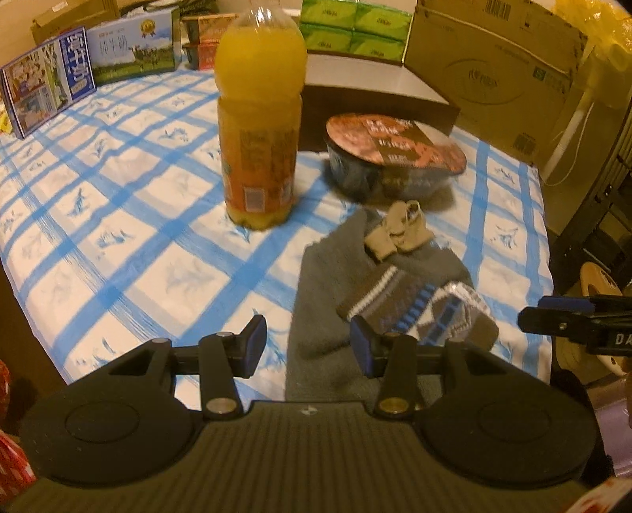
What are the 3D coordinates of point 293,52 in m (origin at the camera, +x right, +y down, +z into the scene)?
(-0.013, -0.174, 0.218)

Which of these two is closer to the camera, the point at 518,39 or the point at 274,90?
the point at 274,90

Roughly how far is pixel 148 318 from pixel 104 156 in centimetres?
34.1

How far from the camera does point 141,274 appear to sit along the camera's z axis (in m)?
0.285

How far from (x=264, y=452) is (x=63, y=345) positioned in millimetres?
305

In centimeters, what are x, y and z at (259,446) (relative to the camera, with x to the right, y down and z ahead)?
(-1.0, 3.9, 4.8)

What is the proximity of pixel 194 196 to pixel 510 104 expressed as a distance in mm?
686

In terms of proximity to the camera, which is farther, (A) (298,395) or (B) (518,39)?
(B) (518,39)

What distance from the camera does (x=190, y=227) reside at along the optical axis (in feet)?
1.101

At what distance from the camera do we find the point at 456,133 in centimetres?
59.1

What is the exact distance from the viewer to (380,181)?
0.353 metres

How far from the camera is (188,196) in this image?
0.368 metres

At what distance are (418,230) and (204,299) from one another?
0.845 ft

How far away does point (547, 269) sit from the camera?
1.184ft

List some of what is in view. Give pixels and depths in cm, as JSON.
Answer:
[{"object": "sealed noodle bowl", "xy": [394, 158], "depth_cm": 32.8}, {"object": "orange juice bottle", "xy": [258, 118], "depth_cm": 24.5}, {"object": "grey cloth", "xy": [335, 284], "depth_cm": 30.6}, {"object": "blue-checked bedspread", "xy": [118, 237], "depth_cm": 31.0}, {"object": "large cardboard carton", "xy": [494, 67], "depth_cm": 46.2}]

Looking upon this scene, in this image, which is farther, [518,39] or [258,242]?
[518,39]

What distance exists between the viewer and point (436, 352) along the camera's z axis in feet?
0.294

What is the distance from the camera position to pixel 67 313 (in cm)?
23.7
